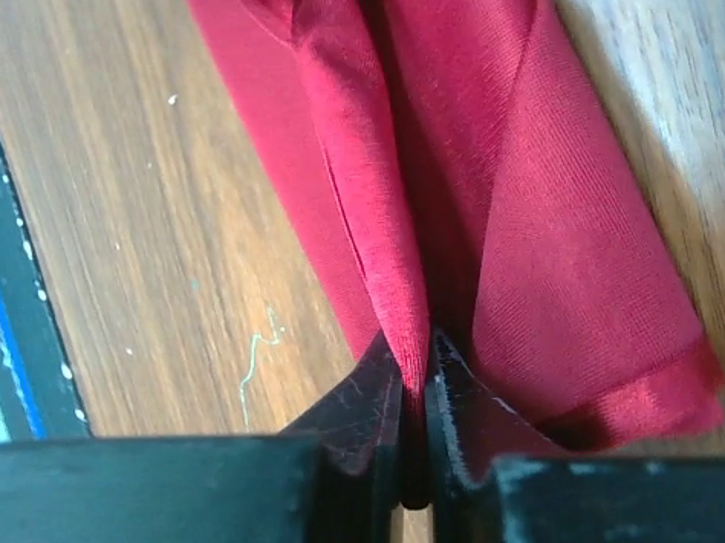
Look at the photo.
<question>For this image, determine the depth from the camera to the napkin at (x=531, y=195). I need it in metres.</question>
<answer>0.117m</answer>
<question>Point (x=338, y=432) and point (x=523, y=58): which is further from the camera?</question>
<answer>point (x=523, y=58)</answer>
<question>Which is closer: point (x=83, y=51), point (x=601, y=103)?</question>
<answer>point (x=601, y=103)</answer>
